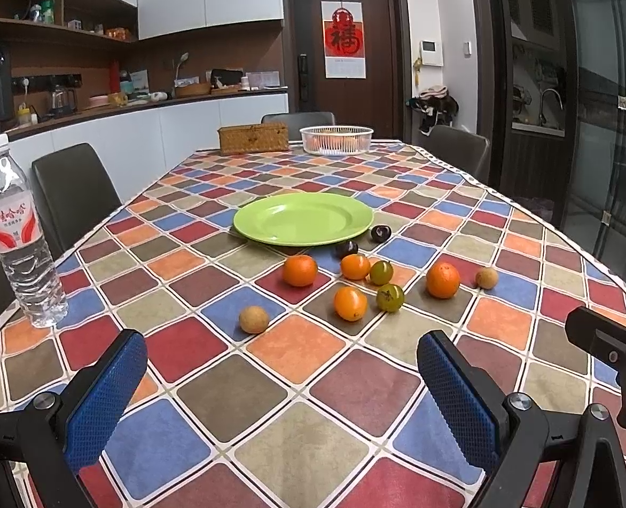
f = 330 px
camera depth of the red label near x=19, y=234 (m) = 0.23
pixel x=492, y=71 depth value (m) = 1.61
